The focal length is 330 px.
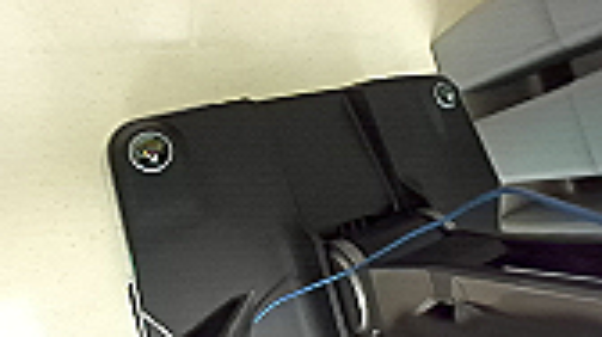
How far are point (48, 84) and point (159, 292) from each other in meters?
0.529

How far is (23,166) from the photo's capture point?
614mm

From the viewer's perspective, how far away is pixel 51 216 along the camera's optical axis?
24.20 inches

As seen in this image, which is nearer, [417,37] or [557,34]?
[557,34]

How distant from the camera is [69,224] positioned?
622mm

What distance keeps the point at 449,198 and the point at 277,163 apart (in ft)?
1.037

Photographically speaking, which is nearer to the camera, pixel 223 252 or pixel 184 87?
pixel 223 252

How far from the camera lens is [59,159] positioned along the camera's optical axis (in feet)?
2.088

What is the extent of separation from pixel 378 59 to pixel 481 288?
2.747 ft

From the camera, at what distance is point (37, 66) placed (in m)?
0.655

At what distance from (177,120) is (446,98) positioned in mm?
490

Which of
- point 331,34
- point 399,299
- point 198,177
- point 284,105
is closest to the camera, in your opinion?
point 399,299

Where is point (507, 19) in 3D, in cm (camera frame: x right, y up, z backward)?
(53.6, 38.8, -84.4)

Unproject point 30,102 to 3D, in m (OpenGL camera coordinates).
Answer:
(-0.531, 0.131, -0.638)

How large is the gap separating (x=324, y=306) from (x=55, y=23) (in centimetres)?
77.3

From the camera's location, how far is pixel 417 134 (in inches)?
23.21

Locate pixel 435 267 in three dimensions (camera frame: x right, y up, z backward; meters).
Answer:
(0.138, -0.101, -0.334)

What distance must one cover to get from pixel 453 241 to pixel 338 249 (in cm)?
13.7

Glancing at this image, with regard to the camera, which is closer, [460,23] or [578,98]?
[578,98]

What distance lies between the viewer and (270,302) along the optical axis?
1.376 feet

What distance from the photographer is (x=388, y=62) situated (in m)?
0.987

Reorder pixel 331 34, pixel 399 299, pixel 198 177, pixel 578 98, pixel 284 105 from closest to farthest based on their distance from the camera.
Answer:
pixel 399 299, pixel 198 177, pixel 284 105, pixel 578 98, pixel 331 34

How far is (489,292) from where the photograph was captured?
0.824 ft
